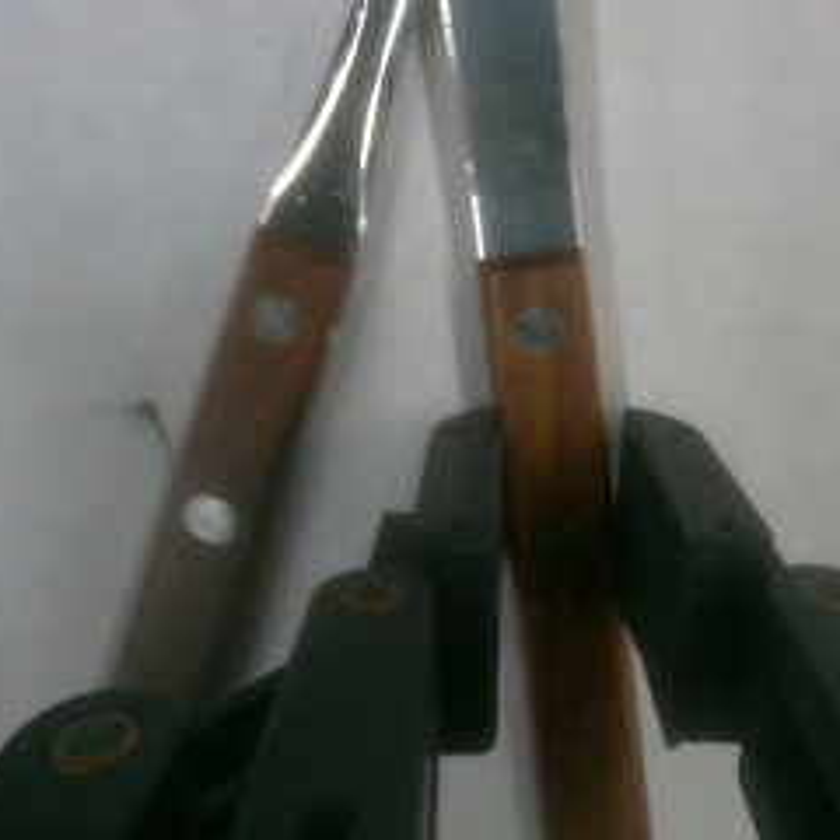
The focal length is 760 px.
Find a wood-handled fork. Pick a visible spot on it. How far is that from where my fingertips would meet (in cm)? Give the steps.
Where the fingertips would meet: at (552, 464), depth ≈ 11.2 cm
Wood-handled fork: at (229, 460), depth ≈ 10.5 cm
Forward = object depth - fingertip depth = 10.5 - 11.2 = -0.7 cm
Right of the fingertips ≈ -4.5 cm
Down from the fingertips ≈ -0.1 cm
Total distance = sqrt(forward^2 + right^2 + down^2) = sqrt((-0.7)^2 + (-4.5)^2 + (-0.1)^2) = 4.6 cm
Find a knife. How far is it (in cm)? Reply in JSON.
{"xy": [547, 435], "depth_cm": 8.7}
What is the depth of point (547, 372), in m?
0.086
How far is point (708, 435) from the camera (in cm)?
11.4
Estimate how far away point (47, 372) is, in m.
0.104
